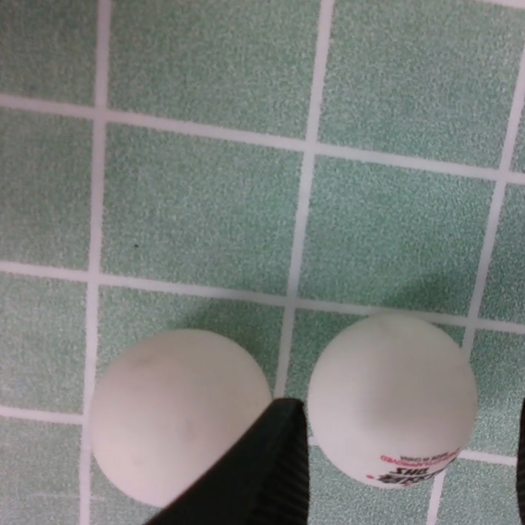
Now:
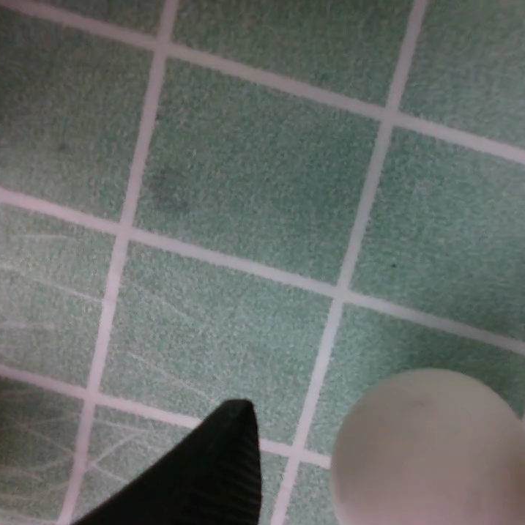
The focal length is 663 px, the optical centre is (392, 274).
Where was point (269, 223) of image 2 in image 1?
[14, 225]
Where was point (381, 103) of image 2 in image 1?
[91, 104]
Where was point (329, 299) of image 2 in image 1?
[84, 284]
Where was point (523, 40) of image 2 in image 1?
[204, 32]
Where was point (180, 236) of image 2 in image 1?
out of view
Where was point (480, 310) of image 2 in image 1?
[222, 273]
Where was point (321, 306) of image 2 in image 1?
[78, 291]
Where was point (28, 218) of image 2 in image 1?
out of view
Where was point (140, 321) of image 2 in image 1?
out of view
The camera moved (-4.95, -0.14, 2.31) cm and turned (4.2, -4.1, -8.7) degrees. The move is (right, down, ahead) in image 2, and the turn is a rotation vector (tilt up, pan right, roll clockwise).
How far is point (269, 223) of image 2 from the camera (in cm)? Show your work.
Same point in image 1: (14, 225)
Lens distortion: small
Without the rotation = (14, 225) rotated by (-4.2, 4.1, 8.7) degrees = (84, 224)
Shift in x = 84 - 269 = -185 px
Pixels from centre = 84 - 392 = -308 px
Depth = (focal length × move right - pixels from centre × move ahead) / shift = (663 × (-4.95) - (-308) × 2.31) / (-185) = (-3281.85 - (-711.48)) / (-185) = -2570.37 / (-185) = 13.9 cm
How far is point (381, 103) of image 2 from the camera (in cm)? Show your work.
Same point in image 1: (91, 104)
Lens distortion: small
Without the rotation = (91, 104) rotated by (-4.2, 4.1, 8.7) degrees = (175, 121)
Shift in x = 175 - 381 = -206 px
Pixels from centre = 175 - 392 = -217 px
Depth = (focal length × move right - pixels from centre × move ahead) / shift = (663 × (-4.95) - (-217) × 2.31) / (-206) = (-3281.85 - (-501.27)) / (-206) = -2780.58 / (-206) = 13.5 cm
